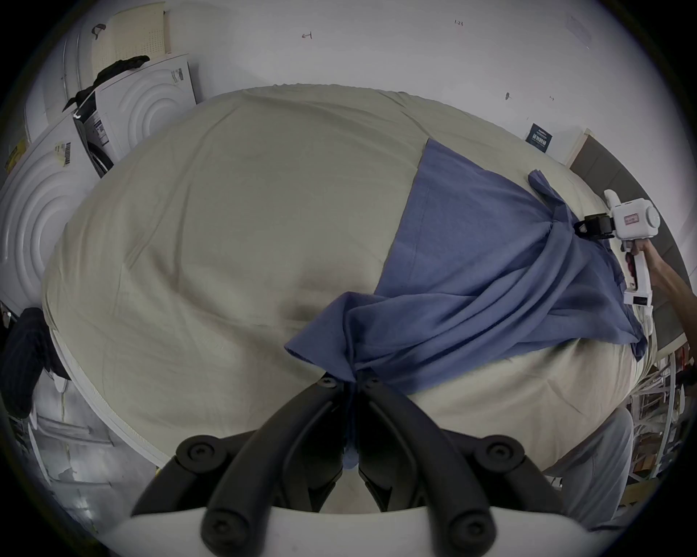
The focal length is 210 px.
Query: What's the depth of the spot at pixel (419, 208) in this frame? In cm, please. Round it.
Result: 19
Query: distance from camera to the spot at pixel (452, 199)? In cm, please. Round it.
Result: 21
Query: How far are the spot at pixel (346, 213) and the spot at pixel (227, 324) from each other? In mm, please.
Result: 133
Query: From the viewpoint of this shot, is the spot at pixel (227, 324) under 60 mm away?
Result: No.
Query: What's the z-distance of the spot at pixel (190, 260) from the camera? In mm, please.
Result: 144
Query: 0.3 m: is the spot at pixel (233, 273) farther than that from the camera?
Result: No.
